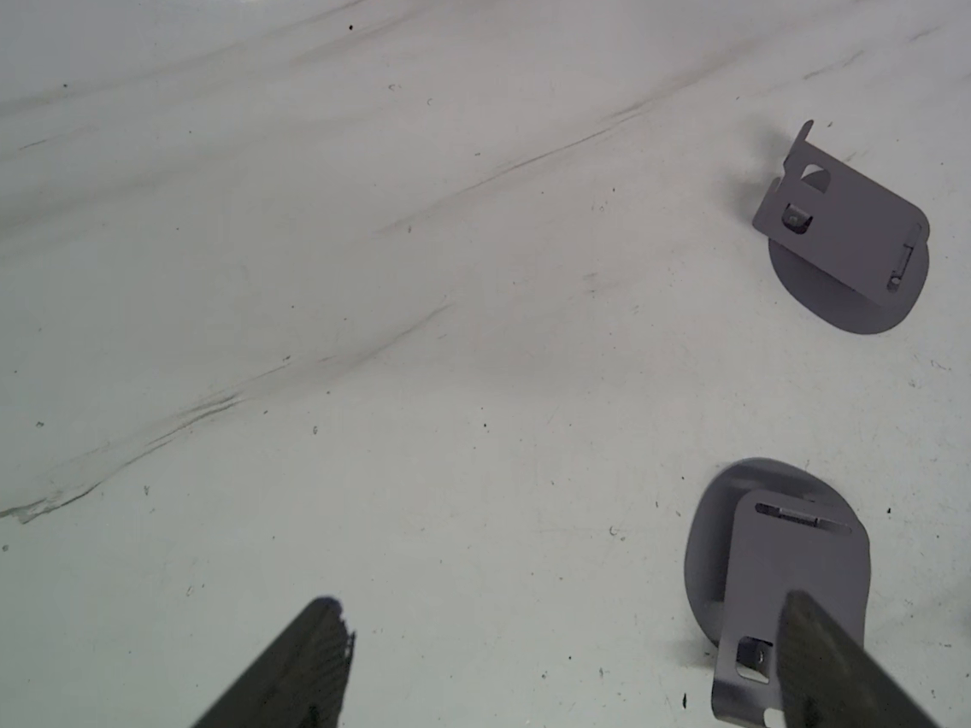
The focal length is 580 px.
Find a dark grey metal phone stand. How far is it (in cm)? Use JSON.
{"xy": [846, 234], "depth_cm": 28.2}
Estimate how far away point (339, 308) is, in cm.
26.8
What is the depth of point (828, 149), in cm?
31.5
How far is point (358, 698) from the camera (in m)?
0.227
